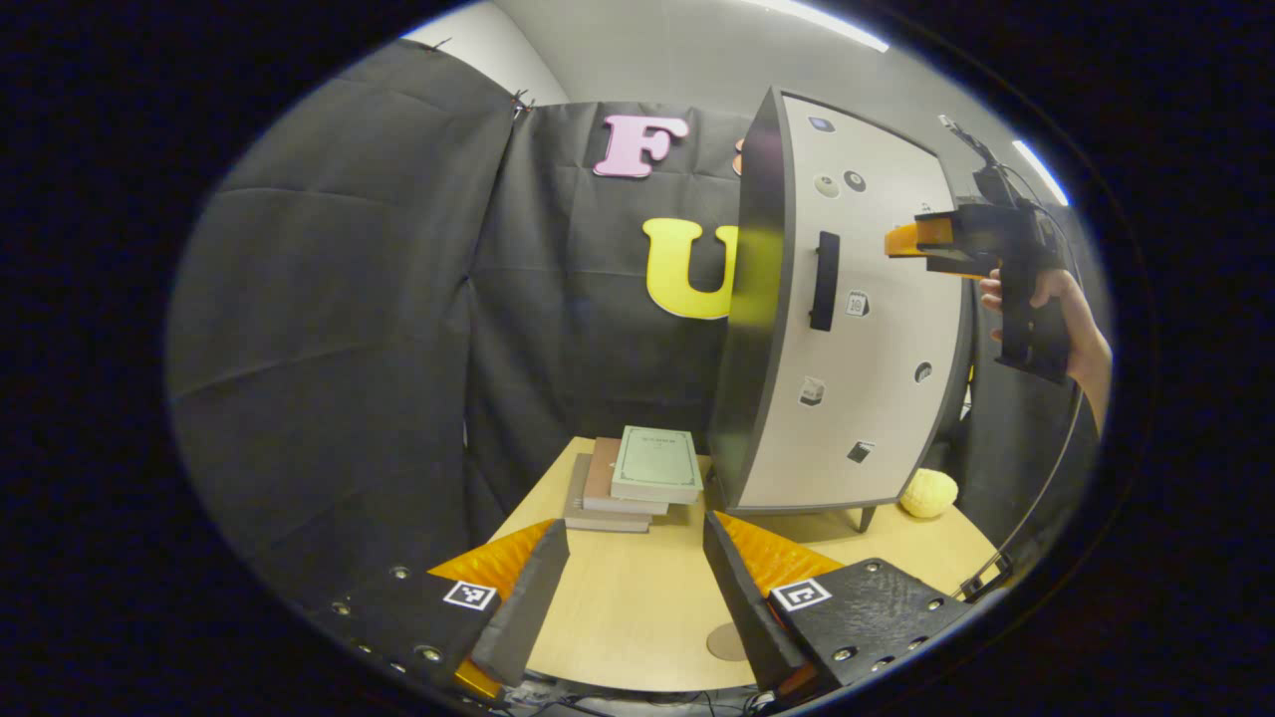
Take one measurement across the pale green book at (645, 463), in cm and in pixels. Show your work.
Actual size ≈ 18.1 cm
Endpoints: (616, 460), (699, 469)
Size in pixels = √((699 - 616)² + (469 - 460)²) = 83 px
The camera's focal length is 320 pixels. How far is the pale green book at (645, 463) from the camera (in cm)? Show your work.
Distance from the camera = focal length × actual size / size in pixels = 320 × 18.1 / 83 = 69.8 cm
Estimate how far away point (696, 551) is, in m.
0.524
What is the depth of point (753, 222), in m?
0.554
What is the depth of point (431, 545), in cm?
69.5
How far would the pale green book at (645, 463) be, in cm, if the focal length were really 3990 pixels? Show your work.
Distance from the camera = focal length × actual size / size in pixels = 3990 × 18.1 / 83 = 870.1 cm
